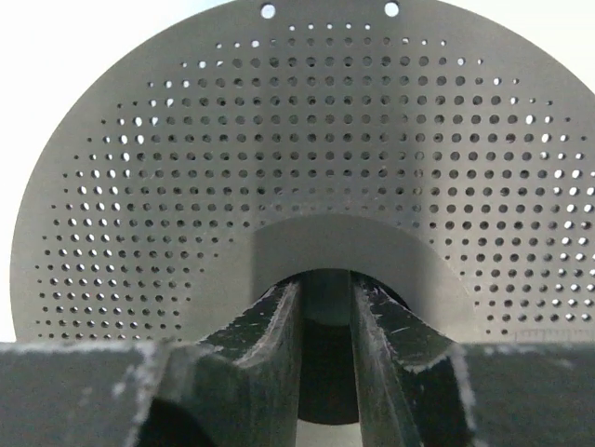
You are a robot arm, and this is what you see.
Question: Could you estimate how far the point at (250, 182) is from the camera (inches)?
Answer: 5.6in

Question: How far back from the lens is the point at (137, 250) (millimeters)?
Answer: 151mm

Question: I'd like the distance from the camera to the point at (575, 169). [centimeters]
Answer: 13.4cm

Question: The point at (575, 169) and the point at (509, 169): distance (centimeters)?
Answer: 2.4cm

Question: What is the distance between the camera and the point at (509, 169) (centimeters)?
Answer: 13.4cm

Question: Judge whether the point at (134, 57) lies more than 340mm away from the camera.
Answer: No

